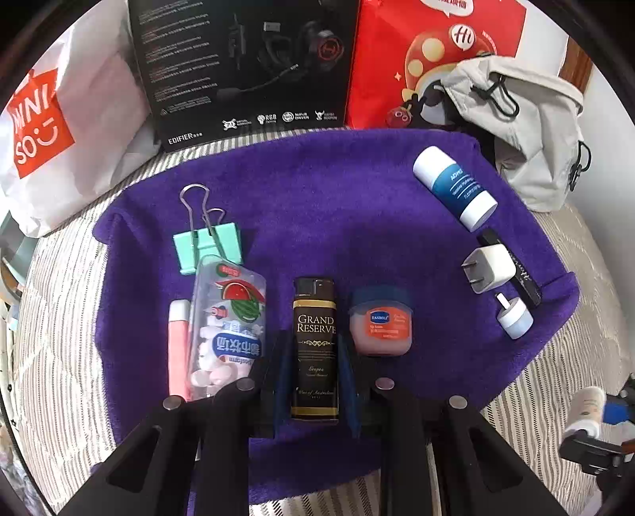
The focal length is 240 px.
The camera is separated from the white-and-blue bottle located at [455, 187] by 16.0cm.
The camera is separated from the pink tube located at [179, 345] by 10.9cm.
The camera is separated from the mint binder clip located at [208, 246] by 13.8cm.
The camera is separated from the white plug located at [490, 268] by 12.9cm.
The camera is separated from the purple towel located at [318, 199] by 17.7cm.
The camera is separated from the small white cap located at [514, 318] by 11.9cm.
